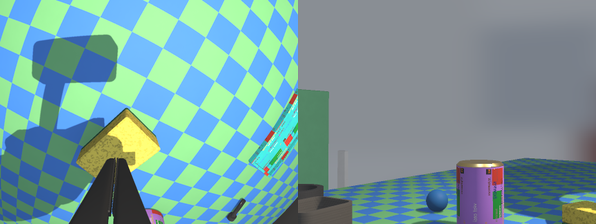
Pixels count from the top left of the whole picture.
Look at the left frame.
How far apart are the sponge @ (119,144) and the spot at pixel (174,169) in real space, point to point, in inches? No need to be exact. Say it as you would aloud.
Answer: five inches
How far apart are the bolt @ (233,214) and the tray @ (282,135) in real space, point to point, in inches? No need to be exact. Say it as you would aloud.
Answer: eight inches
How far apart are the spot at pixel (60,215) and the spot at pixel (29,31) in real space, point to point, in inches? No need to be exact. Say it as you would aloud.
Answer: fourteen inches
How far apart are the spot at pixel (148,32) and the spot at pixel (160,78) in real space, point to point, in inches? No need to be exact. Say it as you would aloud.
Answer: two inches
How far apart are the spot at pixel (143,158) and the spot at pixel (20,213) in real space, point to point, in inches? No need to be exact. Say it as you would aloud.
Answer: fourteen inches
